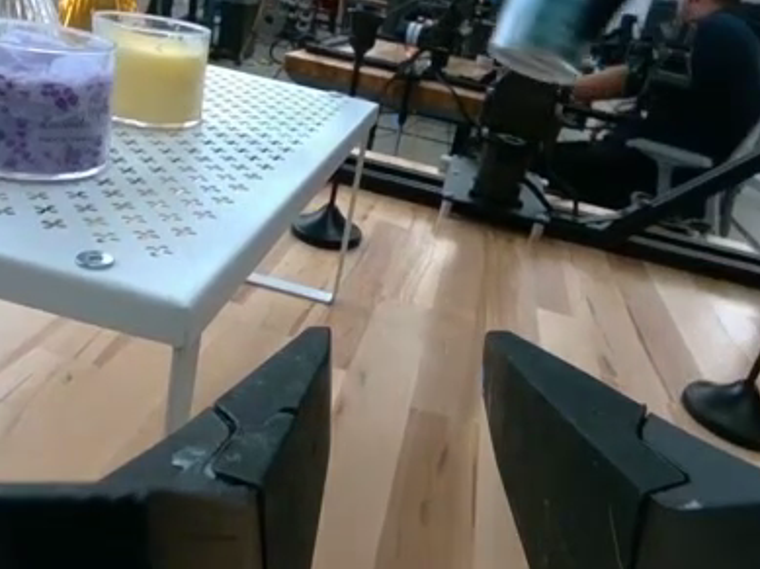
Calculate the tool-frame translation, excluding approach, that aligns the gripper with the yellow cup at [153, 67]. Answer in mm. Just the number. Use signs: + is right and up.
-107, 39

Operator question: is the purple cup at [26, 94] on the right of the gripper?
No.

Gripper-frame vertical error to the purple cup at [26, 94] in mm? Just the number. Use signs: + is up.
35

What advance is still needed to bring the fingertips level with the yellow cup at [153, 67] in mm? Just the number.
208

